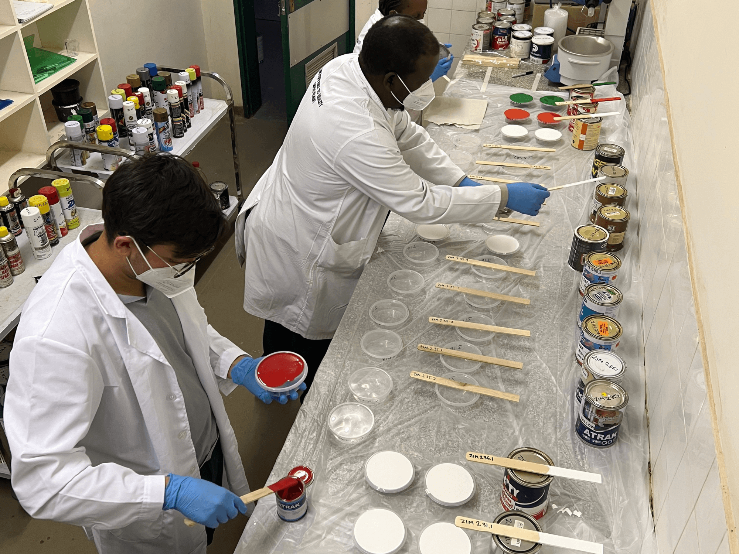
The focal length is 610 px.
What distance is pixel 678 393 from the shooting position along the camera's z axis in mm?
1454

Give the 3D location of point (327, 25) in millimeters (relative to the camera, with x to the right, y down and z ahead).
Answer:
(-357, -2139, 5199)

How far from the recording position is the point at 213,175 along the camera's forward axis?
4.84m

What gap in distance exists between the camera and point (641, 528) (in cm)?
150

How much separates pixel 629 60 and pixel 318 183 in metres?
2.62

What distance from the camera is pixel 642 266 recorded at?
7.28 feet

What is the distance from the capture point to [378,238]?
2.45m

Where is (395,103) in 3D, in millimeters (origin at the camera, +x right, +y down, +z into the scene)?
(92, -622, 2189)

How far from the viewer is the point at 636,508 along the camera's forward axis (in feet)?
5.05

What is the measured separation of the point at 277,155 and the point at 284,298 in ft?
1.97

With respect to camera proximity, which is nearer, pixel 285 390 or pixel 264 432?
pixel 285 390

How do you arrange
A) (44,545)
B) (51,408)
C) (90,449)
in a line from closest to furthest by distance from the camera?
(51,408) → (90,449) → (44,545)

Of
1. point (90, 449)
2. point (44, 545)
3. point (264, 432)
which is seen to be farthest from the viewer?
point (264, 432)

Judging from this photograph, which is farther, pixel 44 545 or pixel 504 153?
pixel 504 153

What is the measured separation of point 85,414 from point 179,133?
101 inches

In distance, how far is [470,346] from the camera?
198cm

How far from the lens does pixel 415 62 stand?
2.03 metres

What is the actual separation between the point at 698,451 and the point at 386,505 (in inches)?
28.7

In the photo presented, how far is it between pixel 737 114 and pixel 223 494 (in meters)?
1.44

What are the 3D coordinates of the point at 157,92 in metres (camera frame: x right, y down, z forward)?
(-1.24, -1.08, 3.57)

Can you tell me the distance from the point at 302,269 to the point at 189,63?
351cm

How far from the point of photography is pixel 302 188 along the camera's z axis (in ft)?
7.45

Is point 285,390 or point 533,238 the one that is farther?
point 533,238
